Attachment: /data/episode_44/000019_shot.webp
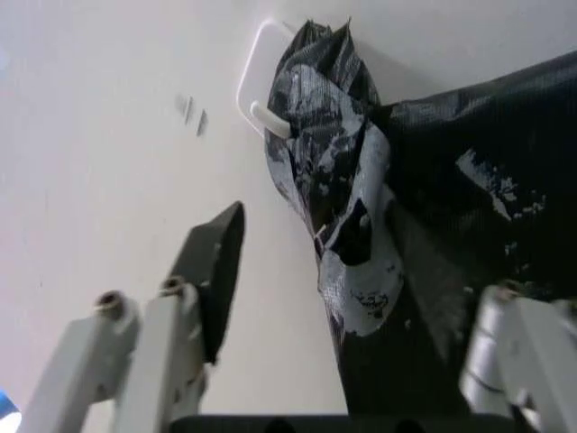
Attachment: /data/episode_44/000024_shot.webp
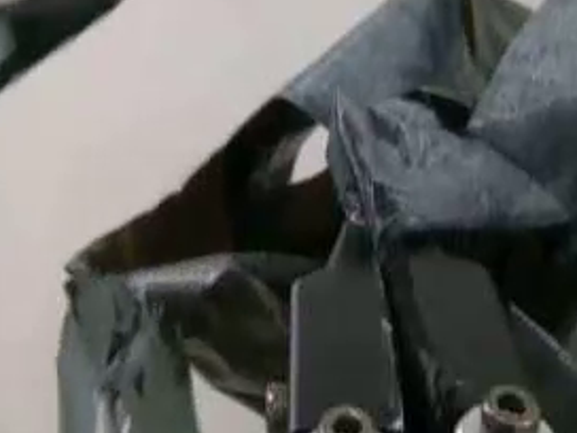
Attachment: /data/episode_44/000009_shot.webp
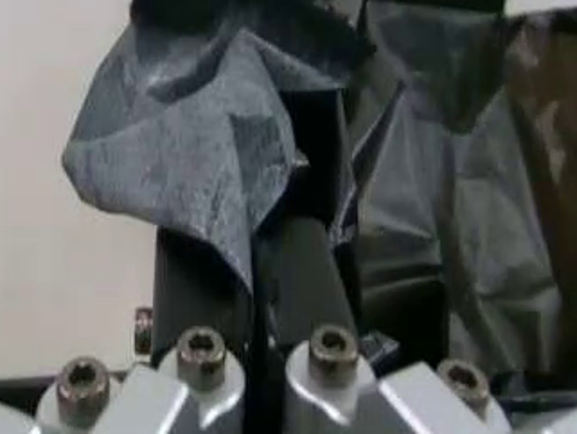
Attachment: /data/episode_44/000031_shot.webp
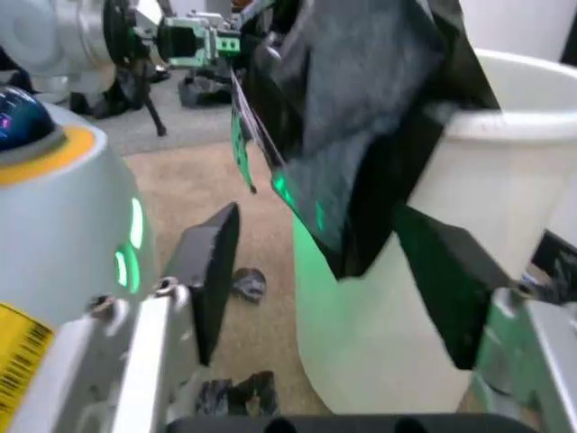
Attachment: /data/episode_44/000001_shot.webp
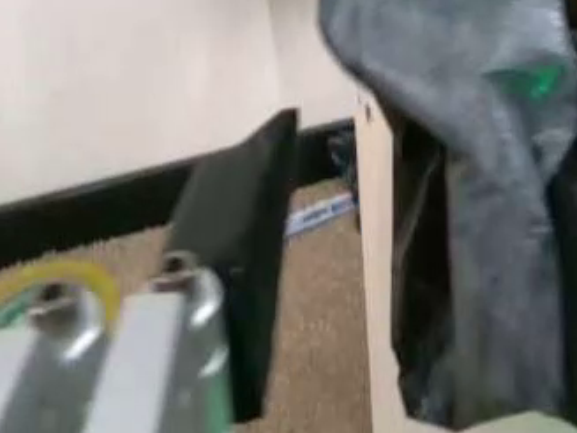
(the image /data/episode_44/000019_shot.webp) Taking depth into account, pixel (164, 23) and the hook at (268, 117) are 6 inches apart.
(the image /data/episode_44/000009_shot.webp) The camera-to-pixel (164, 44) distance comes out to 5 inches.
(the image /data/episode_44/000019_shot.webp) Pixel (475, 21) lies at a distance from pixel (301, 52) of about 4 inches.
